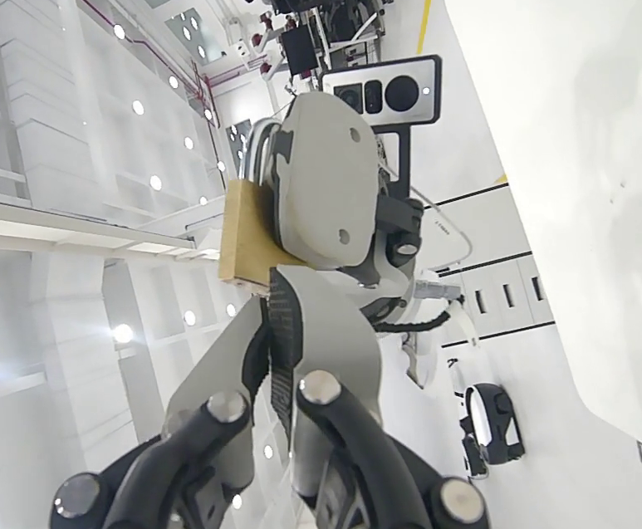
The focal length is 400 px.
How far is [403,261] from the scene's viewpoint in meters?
0.182

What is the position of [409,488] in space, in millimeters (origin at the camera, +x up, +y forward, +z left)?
(-38, 68, -15)

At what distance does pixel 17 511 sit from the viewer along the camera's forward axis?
90.26 inches

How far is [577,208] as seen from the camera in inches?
17.55

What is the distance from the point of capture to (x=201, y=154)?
6330 millimetres

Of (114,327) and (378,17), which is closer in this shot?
(114,327)

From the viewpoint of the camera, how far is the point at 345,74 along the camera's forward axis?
0.225 metres

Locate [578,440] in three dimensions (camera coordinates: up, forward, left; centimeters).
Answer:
(-104.2, 249.5, -153.3)

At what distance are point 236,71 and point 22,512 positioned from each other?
21.385 ft

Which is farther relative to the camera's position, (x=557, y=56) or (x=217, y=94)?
(x=217, y=94)

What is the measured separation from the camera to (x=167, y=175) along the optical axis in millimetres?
5547

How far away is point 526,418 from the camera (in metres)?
3.311

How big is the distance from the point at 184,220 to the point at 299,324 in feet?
16.656

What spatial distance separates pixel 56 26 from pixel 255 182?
515.4 centimetres

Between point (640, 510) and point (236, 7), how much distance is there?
664.2 centimetres

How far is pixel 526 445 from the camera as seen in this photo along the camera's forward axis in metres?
3.439

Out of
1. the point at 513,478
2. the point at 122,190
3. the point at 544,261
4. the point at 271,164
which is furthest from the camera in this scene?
the point at 122,190

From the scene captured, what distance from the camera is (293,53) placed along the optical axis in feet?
13.879

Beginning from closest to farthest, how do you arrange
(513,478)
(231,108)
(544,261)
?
1. (544,261)
2. (513,478)
3. (231,108)

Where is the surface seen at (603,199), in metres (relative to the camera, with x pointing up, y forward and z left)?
(0.058, 0.398, -0.254)

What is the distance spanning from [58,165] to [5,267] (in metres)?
1.147

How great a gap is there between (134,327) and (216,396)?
174.38 inches

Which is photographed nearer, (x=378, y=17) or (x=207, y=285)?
(x=378, y=17)
